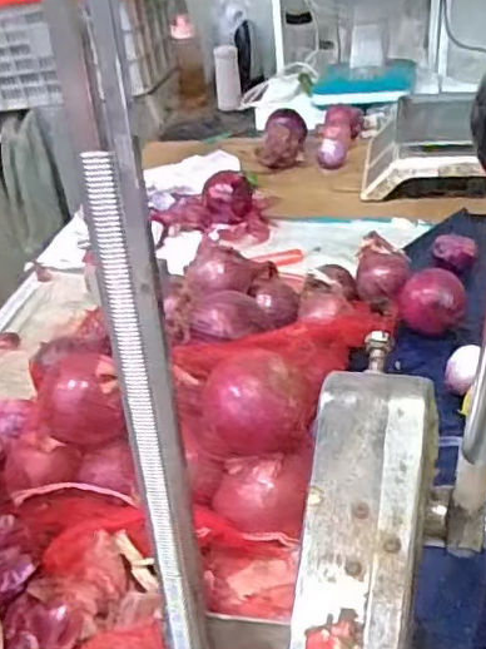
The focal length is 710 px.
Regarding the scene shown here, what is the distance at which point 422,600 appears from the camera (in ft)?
2.02

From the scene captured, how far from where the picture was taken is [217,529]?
0.66m

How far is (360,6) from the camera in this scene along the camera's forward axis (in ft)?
5.12

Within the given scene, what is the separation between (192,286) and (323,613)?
0.64 metres

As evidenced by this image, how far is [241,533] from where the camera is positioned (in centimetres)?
69.0

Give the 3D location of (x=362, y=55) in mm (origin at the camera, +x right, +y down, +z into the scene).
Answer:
(258, -565, 1606)

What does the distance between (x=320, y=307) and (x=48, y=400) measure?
1.280 feet

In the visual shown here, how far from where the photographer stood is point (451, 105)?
55.04 inches

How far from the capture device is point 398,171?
1.28 metres

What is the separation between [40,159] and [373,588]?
5.753 feet

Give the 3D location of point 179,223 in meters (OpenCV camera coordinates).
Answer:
(-0.110, -0.170, 1.276)

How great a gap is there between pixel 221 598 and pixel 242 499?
100 mm

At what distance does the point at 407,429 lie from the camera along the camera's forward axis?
1.153ft

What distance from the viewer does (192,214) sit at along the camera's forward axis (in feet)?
4.23

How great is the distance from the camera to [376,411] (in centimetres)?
35.7

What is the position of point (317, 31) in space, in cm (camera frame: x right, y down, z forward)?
(16.9, -64.5, 169.2)

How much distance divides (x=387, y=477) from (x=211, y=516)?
351mm
